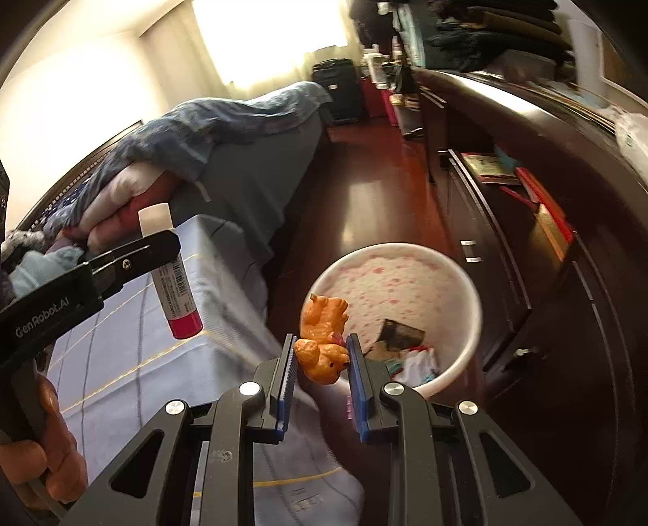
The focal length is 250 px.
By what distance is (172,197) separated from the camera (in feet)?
1.66

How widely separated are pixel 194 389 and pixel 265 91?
3.09 m

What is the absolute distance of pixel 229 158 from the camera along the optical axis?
65.8 cm

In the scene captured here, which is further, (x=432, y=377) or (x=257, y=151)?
(x=257, y=151)

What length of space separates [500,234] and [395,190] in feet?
2.96

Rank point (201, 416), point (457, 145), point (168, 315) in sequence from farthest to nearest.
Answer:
1. point (457, 145)
2. point (168, 315)
3. point (201, 416)

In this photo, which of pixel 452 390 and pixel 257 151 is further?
pixel 257 151

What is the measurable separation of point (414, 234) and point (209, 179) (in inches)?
30.57

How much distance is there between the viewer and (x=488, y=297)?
456 millimetres

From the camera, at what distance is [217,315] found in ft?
0.89

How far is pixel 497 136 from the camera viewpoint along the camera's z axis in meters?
0.28

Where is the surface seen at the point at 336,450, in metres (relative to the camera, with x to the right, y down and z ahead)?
(0.041, 0.430, 0.513)

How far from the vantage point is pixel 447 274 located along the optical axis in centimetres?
30.2

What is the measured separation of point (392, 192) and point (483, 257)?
0.81 m

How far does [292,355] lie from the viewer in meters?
0.10

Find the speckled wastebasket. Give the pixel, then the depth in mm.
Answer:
(465, 283), 265 mm

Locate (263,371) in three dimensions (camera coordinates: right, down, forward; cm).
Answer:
(-2.2, 3.6, 9.0)

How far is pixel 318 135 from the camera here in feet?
4.78
